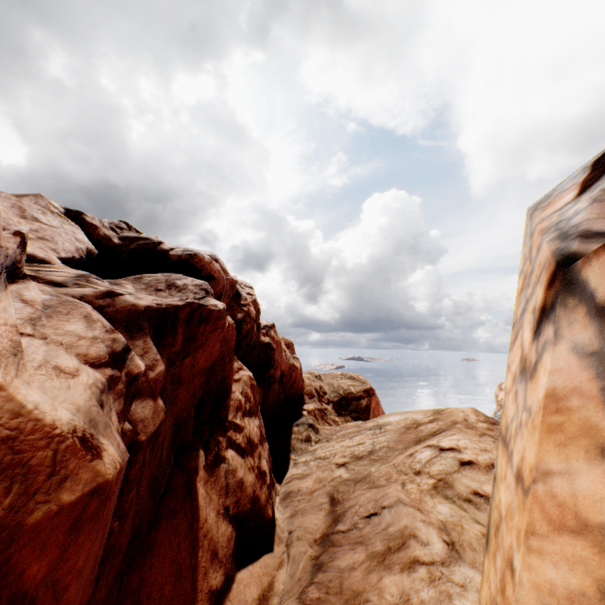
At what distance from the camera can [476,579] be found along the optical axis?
18.6 feet

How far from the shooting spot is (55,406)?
234 centimetres

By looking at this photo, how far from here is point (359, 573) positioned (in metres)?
6.41

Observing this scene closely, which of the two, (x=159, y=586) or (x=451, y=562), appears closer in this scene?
(x=159, y=586)

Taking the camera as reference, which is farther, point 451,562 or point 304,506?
point 304,506

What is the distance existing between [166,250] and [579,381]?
44.4 feet

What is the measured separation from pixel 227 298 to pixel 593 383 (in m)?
15.9

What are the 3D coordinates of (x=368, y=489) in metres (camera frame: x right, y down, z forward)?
(2.23, 6.35, 10.29)

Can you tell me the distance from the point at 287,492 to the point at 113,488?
12150 millimetres

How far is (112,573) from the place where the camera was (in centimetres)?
470

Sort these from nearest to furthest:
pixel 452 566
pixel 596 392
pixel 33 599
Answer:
pixel 33 599
pixel 596 392
pixel 452 566

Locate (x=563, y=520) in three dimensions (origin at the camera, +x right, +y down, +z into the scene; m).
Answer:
(2.38, 1.98, 2.75)

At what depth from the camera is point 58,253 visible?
25.5 ft

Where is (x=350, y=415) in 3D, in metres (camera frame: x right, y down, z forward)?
(3.92, 9.27, 24.81)

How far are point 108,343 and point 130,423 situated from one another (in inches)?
88.0

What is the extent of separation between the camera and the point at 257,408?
14102mm

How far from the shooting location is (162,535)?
6.16 m

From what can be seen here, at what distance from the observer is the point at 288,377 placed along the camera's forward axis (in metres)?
22.6

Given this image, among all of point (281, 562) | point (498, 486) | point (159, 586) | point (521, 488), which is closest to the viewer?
point (521, 488)

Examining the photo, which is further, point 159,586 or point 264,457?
point 264,457

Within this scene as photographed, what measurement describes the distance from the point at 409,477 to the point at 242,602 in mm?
5970

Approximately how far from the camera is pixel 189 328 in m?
9.63

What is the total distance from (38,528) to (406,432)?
14.1 m
